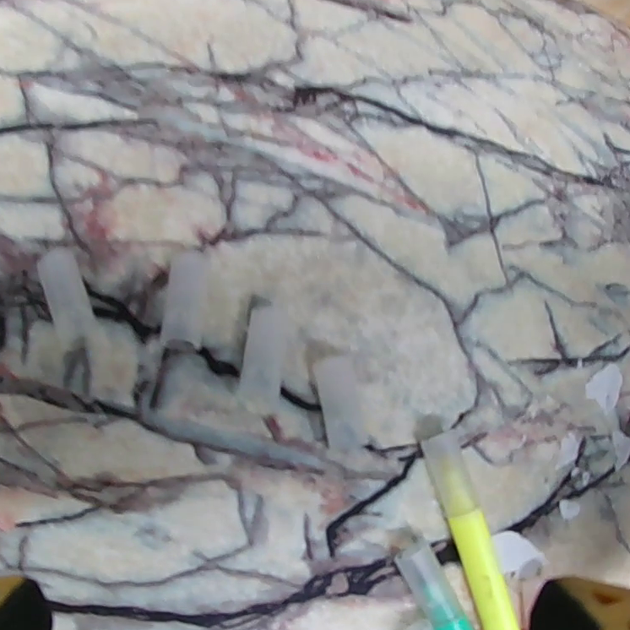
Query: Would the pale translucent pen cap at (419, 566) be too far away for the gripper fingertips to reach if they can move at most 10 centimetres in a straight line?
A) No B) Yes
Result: B) Yes
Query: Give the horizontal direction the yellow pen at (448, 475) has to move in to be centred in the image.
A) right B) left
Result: B) left
